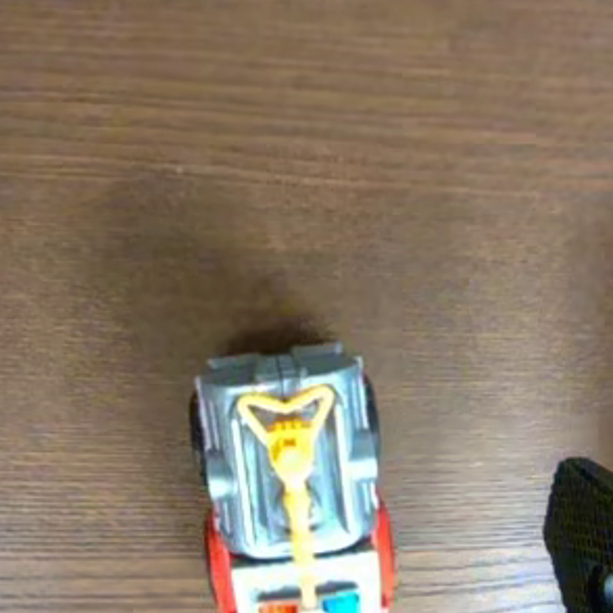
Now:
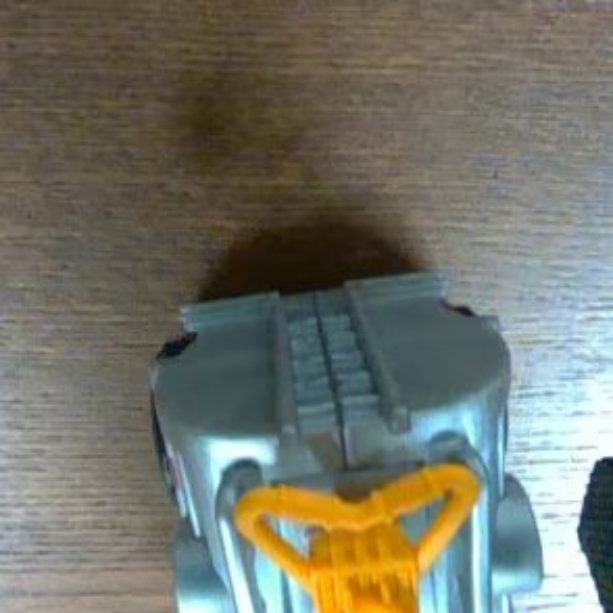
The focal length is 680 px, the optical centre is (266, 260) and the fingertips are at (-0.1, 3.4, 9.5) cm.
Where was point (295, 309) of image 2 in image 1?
[266, 359]
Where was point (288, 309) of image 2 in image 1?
[263, 359]
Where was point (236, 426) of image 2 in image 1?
[236, 383]
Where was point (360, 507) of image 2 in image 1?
[287, 403]
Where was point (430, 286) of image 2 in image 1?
[332, 348]
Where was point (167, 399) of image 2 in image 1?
[207, 380]
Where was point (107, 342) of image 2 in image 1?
[158, 397]
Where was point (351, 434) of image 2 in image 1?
[286, 384]
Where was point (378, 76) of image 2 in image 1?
[312, 249]
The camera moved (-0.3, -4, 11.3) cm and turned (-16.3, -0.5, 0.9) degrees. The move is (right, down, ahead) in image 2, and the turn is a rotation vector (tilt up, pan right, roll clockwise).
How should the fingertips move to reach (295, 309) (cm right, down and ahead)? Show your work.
In image 1: (266, 359)
Lens distortion: small
Without the rotation = (266, 359) rotated by (16.3, 0.5, -0.9) degrees = (272, 164)
Disparity in y = 164 − 309 = -145 px
Pixels from centre = 164 − 260 = -96 px
Depth = (focal length × move down − pixels from centre × move ahead) / disparity = (680 × (-4) − (-96) × 11.3) / (-145) = (-2720 − (-1084.8)) / (-145) = -1635.2 / (-145) = 11.3 cm
Right of the camera = (x − centre x) × depth / focal length = (295 − 266) × 11.3 / 680 = 0.5 cm
Down from the camera = (y − centre y) × depth / focal length = (309 − 260) × 11.3 / 680 = 0.8 cm
Offset = (right, down, depth) − fingertips = (0.5, 0.8, 11.3) − (-0.1, 3.4, 9.5) = (0.6, -2.6, 1.8) cm
Between the fingers? no
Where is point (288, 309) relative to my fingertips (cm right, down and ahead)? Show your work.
In image 1: (263, 359)
Lens distortion: small
Without the rotation = (263, 359) rotated by (16.3, 0.5, -0.9) degrees = (269, 164)
Disparity in y = 164 − 309 = -145 px
Pixels from centre = 164 − 260 = -96 px
Depth = (focal length × move down − pixels from centre × move ahead) / disparity = (680 × (-4) − (-96) × 11.3) / (-145) = (-2720 − (-1084.8)) / (-145) = -1635.2 / (-145) = 11.3 cm
Right of the camera = (x − centre x) × depth / focal length = (288 − 266) × 11.3 / 680 = 0.4 cm
Down from the camera = (y − centre y) × depth / focal length = (309 − 260) × 11.3 / 680 = 0.8 cm
Offset = (right, down, depth) − fingertips = (0.4, 0.8, 11.3) − (-0.1, 3.4, 9.5) = (0.5, -2.6, 1.8) cm
Between the fingers? no
